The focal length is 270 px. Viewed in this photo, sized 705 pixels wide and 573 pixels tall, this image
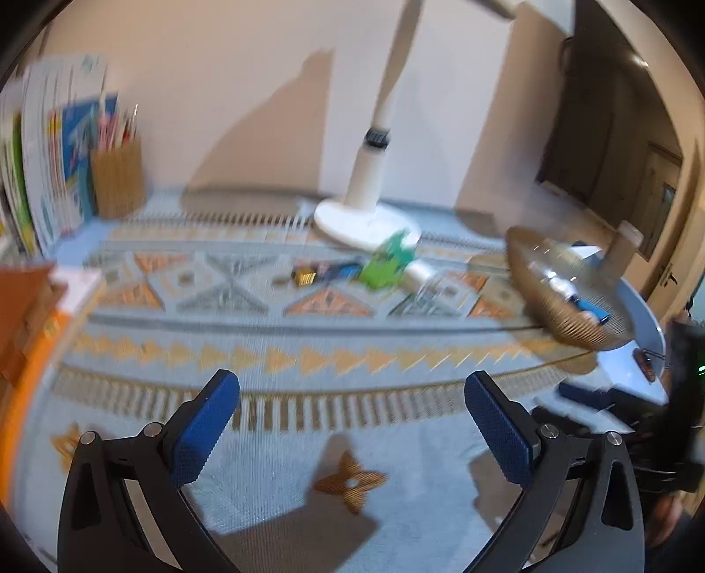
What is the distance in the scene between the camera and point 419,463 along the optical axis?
15.0cm

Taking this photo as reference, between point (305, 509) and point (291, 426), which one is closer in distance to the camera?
point (305, 509)

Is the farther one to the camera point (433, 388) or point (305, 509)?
point (433, 388)

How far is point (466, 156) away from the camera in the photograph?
428 mm

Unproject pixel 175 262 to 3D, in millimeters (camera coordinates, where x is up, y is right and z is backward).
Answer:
(35, -193, -254)

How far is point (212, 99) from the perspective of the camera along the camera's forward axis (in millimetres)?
303

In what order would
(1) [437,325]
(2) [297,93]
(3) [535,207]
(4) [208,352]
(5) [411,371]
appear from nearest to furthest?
(4) [208,352] → (5) [411,371] → (1) [437,325] → (2) [297,93] → (3) [535,207]

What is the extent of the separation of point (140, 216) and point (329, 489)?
0.430 meters

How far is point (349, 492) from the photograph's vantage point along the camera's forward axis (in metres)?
0.130

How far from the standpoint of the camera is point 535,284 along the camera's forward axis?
258mm

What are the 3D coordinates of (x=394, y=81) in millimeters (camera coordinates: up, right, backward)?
(285, 61, -277)

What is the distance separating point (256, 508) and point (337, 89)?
491mm

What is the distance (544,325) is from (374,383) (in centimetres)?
26.3

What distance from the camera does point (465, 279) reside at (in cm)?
34.8

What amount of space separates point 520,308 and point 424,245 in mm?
172

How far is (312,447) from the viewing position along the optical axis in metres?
0.149

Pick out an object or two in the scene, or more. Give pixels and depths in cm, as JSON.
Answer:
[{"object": "pale blue patterned tablecloth", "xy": [273, 445], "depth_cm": 14.4}]

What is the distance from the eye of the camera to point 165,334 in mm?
184
